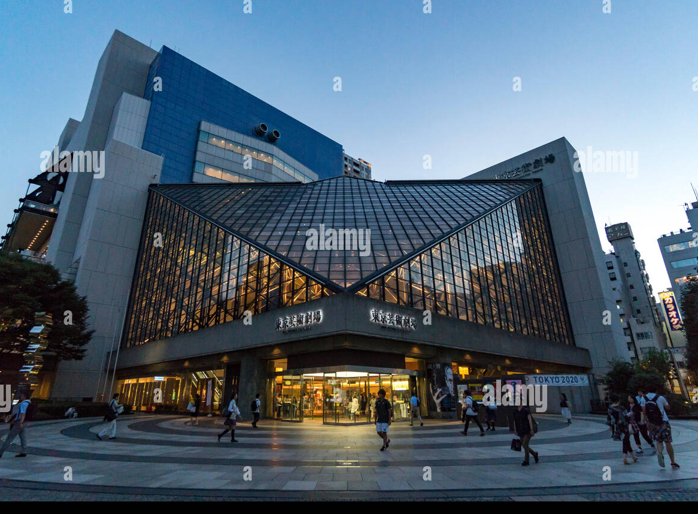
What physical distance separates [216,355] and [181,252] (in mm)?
15782

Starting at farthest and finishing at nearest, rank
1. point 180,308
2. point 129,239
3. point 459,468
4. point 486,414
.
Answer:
1. point 129,239
2. point 180,308
3. point 486,414
4. point 459,468

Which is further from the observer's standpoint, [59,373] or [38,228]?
[38,228]

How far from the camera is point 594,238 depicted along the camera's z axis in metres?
51.4

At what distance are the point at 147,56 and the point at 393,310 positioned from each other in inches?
2906

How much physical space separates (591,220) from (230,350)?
5356 centimetres

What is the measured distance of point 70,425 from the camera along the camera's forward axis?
75.0 feet

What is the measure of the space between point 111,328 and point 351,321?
120 feet

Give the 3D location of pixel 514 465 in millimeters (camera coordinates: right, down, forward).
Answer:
(4664, 5893, 10132)

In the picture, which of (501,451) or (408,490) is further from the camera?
(501,451)

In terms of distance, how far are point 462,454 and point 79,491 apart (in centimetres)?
1076

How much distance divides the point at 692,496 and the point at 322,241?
24.9m

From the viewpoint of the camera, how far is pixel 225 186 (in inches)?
2023

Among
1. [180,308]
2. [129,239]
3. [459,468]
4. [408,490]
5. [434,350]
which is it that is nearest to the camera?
[408,490]

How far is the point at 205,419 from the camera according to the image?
1127 inches

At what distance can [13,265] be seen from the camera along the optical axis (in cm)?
2907

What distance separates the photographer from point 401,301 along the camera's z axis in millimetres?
26069

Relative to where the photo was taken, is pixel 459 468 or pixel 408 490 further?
pixel 459 468

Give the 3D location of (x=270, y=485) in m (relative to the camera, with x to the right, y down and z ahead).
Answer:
(-1.72, 5.02, 7.71)

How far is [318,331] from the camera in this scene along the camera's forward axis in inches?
885

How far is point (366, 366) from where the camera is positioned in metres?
24.3

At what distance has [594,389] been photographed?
134 feet
